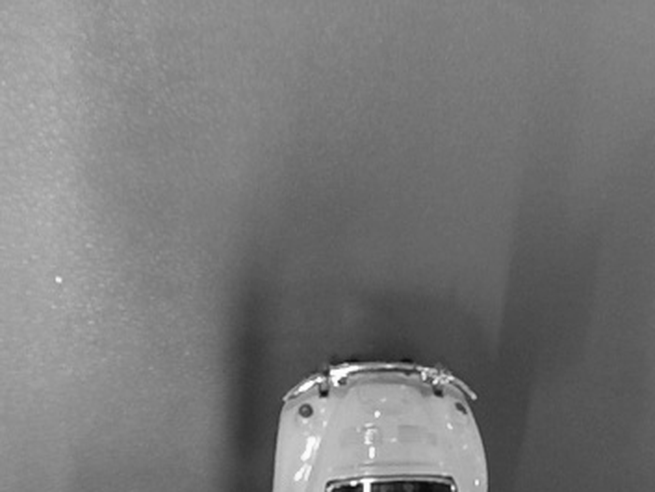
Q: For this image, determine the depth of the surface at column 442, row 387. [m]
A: 0.15m
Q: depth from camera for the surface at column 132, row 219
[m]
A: 0.15m
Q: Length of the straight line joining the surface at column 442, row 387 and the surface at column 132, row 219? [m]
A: 0.07m
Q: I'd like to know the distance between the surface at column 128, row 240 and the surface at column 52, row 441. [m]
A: 0.05m
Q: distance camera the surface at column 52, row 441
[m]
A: 0.16m
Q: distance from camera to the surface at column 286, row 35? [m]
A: 0.15m
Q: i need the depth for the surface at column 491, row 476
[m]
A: 0.17m
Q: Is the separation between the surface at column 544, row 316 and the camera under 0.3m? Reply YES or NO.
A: YES
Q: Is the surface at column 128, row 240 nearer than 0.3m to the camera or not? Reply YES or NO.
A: YES
